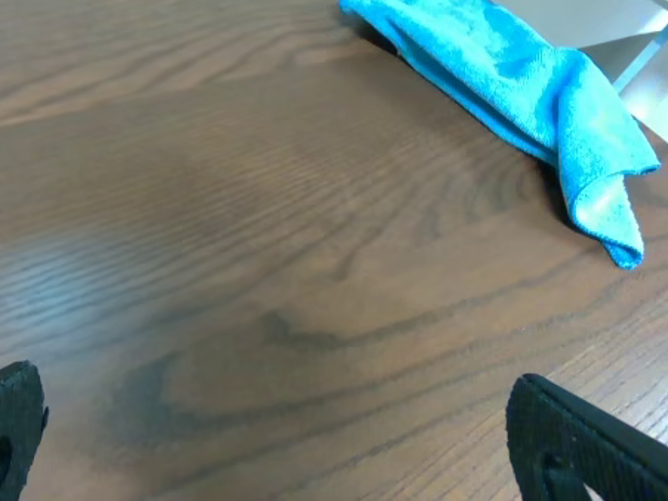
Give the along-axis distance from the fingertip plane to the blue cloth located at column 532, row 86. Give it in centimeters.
31.2 centimeters
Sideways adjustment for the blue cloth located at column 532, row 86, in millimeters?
199 millimeters to the right
